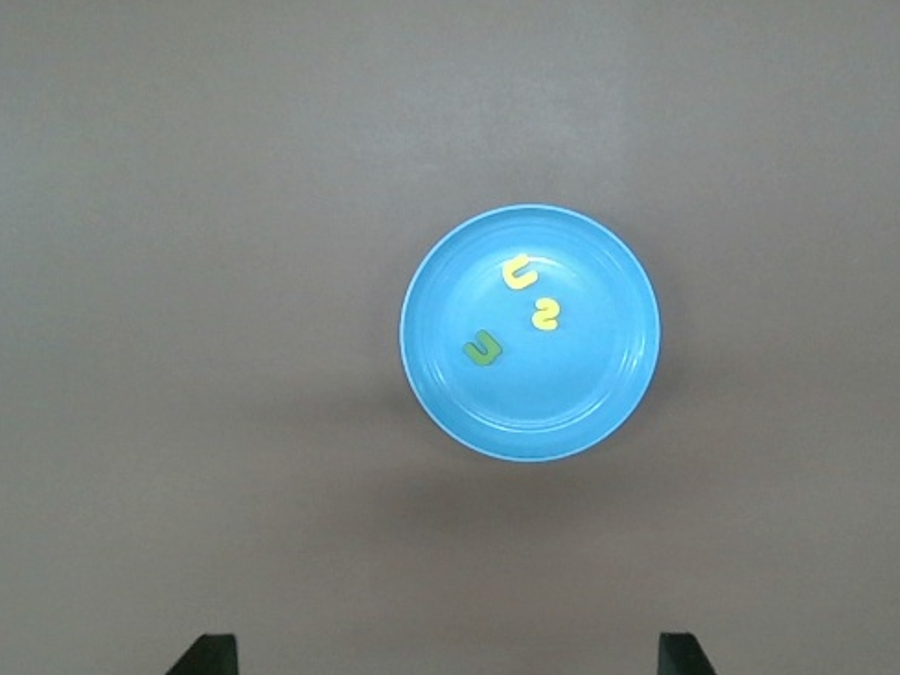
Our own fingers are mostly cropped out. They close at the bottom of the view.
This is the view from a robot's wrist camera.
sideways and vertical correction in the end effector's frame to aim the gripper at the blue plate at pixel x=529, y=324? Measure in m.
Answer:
Right 0.036 m, then up 0.070 m.
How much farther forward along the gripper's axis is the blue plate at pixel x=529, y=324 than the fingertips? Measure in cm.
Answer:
About 40.1 cm.
